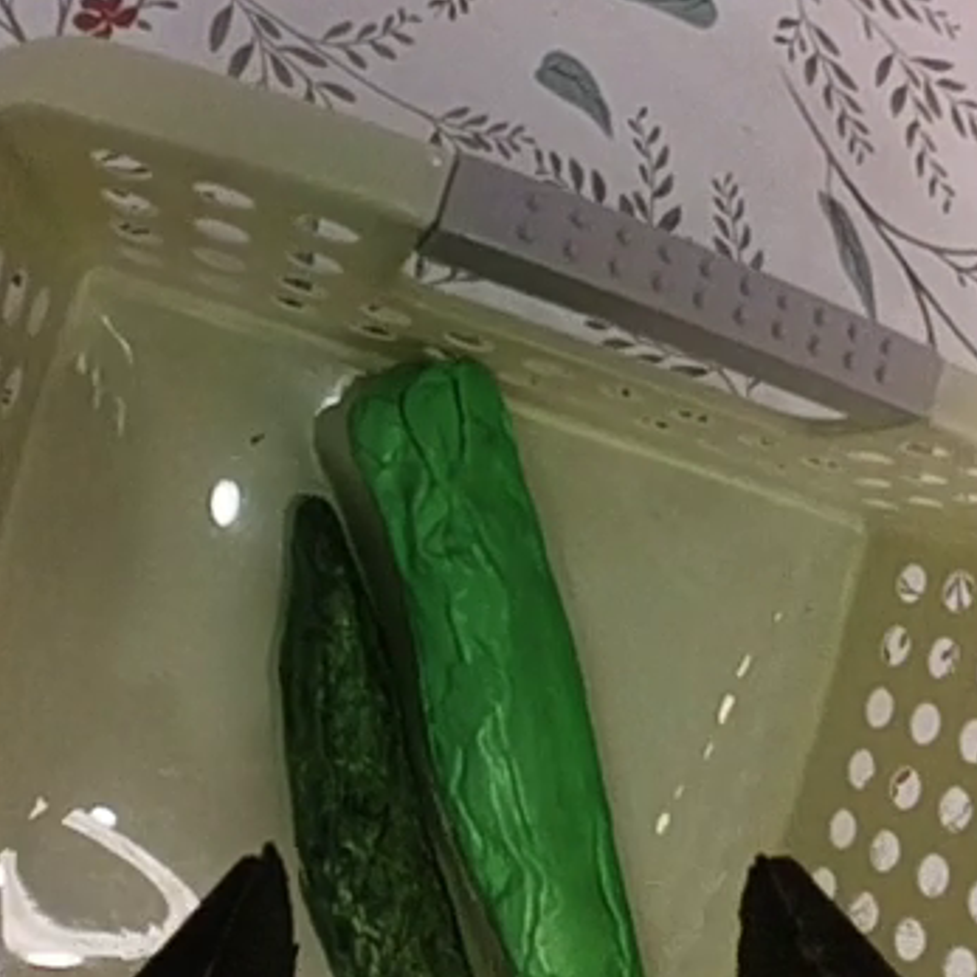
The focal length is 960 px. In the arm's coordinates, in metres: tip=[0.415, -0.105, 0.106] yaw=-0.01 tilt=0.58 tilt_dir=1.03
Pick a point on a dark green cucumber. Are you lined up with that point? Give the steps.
Dark green cucumber: at (375, 893)
Spot straight below the gripper: (387, 723)
Error right in the image ≈ -0.004 m
Error up in the image ≈ -0.033 m
Image right, in the arm's axes = (cos(yaw), sin(yaw)) = (cos(-0.01), sin(-0.01)) = (1.000, -0.010)
Image up, in the arm's axes = (-sin(yaw), cos(yaw)) = (0.010, 1.000)
Move = error right · image right + error up · image up = -0.004 · (1.000, -0.010) + (-0.033) · (0.010, 1.000) = (-0.004, -0.033) m
New position = tip + move = (0.415, -0.105) + (-0.004, -0.033) = (0.411, -0.138) m
Distance to move = √((-0.004)² + (-0.033)²) = 0.033 m
Lined up (within 0.02 m)? 0.033 ≥ 0.02, so no
